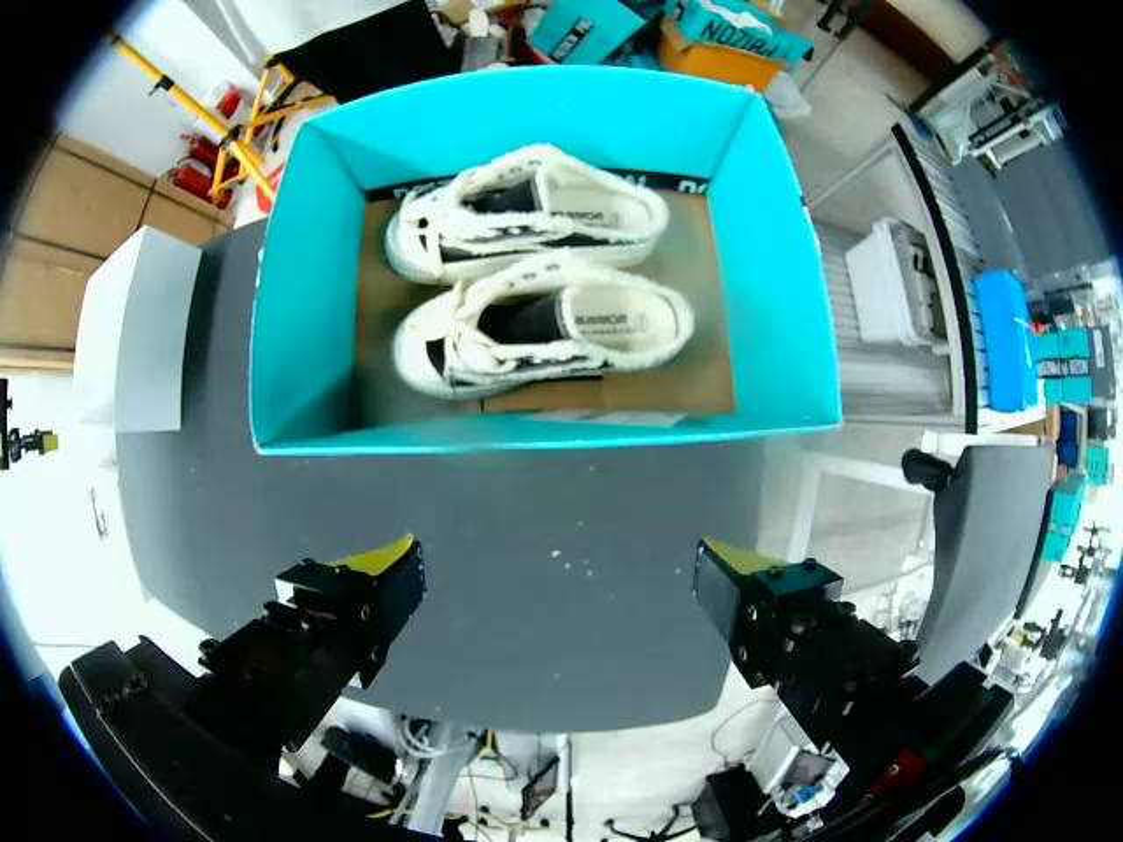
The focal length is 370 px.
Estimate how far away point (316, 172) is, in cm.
22.7
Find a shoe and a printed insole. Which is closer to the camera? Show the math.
Shoe: at (558, 314), depth ≈ 25.5 cm
Printed insole: at (622, 320), depth ≈ 31.5 cm
Depths: 25.5 < 31.5
Closer: shoe
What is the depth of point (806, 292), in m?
0.215
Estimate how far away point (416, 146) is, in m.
0.260
